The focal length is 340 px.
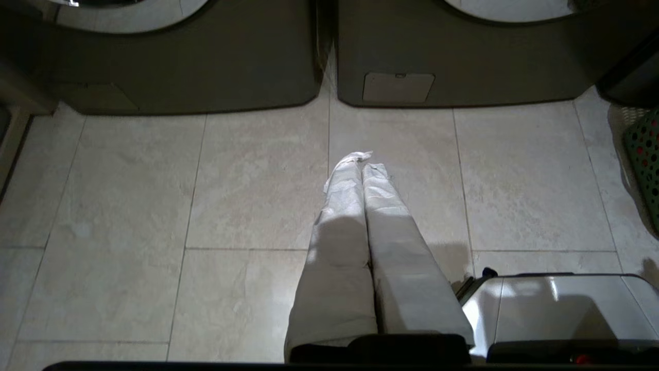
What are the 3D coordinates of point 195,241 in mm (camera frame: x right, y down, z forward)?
(-329, 135, 825)

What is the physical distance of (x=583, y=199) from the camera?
0.82 meters

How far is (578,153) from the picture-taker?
0.86 m

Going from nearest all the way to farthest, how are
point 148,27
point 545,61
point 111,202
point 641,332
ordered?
point 641,332
point 148,27
point 545,61
point 111,202

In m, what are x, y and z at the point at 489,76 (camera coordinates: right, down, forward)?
(0.382, -0.263, 0.793)

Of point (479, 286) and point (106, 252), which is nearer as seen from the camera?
point (479, 286)

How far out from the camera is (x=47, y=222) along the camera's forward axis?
2.850ft

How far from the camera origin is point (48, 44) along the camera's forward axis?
0.70 m

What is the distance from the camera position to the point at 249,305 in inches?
29.97

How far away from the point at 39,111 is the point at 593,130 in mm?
1536

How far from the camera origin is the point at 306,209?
839 millimetres

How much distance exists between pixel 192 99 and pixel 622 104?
1163 mm

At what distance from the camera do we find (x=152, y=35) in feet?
2.21

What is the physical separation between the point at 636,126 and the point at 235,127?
1030 mm

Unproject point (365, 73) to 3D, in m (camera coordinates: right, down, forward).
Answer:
(0.086, -0.266, 0.786)

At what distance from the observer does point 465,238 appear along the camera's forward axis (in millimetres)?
792

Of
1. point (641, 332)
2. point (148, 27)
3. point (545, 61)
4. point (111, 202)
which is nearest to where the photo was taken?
point (641, 332)

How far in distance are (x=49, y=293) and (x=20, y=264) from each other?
0.12 m

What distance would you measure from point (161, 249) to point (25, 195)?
43.5cm

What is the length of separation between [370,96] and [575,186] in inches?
22.12

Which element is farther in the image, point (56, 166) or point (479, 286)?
point (56, 166)

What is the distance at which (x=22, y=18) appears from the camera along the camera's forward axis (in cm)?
63.0

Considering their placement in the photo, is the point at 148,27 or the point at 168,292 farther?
the point at 168,292
